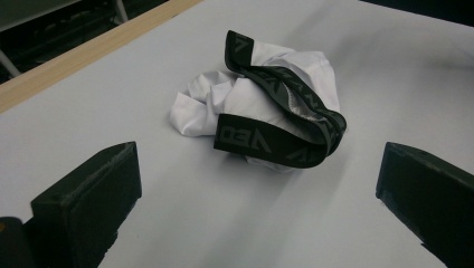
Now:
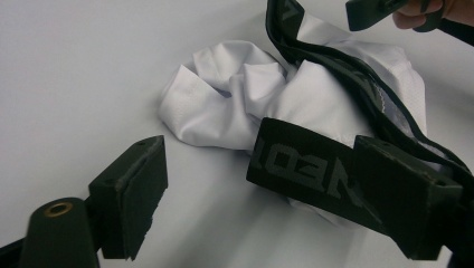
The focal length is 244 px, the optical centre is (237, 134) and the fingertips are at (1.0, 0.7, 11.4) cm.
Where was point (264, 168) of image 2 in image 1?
[219, 140]
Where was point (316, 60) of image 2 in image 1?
[245, 76]
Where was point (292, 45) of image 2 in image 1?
[236, 68]
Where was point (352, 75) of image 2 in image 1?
[263, 81]
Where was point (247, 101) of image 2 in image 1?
[213, 106]
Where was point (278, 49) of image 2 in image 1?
[233, 71]
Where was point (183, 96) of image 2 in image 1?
[181, 110]
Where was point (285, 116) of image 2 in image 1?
[228, 111]
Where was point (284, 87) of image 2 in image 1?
[228, 95]
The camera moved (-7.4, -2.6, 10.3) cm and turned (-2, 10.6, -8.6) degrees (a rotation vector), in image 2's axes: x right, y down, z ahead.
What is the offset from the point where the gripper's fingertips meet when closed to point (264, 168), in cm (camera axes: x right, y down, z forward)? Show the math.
In image 1: (219, 140)
Lens distortion: small
Corrected for the turn = (219, 140) rotated by (2, -10.6, 8.6) degrees = (173, 125)
Disparity in x = 173 − 264 = -91 px
Pixels from centre = 173 − 237 = -64 px
Depth = (focal length × move right − pixels from centre × move ahead) ÷ disparity = (244 × (-7.4) − (-64) × 10.3) ÷ (-91) = (-1805.6 − (-659.2)) ÷ (-91) = -1146.4 ÷ (-91) = 12.6 cm
Right of the camera = (x − centre x) × depth ÷ focal length = (264 − 237) × 12.6 ÷ 244 = 1.4 cm
Down from the camera = (y − centre y) × depth ÷ focal length = (168 − 134) × 12.6 ÷ 244 = 1.8 cm
From the fingertips = (right, down, depth) − fingertips = (1.4, 1.8, 12.6) − (1.0, 0.7, 11.4) = (0.4, 1.1, 1.2) cm
If I closed now, would that point be between the fingertips? maybe
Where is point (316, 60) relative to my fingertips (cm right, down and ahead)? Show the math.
In image 1: (245, 76)
Lens distortion: small
Corrected for the turn = (245, 76) rotated by (2, -10.6, 8.6) degrees = (209, 65)
Disparity in x = 209 − 316 = -107 px
Pixels from centre = 209 − 237 = -28 px
Depth = (focal length × move right − pixels from centre × move ahead) ÷ disparity = (244 × (-7.4) − (-28) × 10.3) ÷ (-107) = (-1805.6 − (-288.4)) ÷ (-107) = -1517.2 ÷ (-107) = 14.2 cm
Right of the camera = (x − centre x) × depth ÷ focal length = (316 − 237) × 14.2 ÷ 244 = 4.6 cm
Down from the camera = (y − centre y) × depth ÷ focal length = (60 − 134) × 14.2 ÷ 244 = -4.3 cm
From the fingertips = (right, down, depth) − fingertips = (4.6, -4.3, 14.2) − (1.0, 0.7, 11.4) = (3.6, -5.0, 2.8) cm
If I closed now, would that point be between the fingertips? no
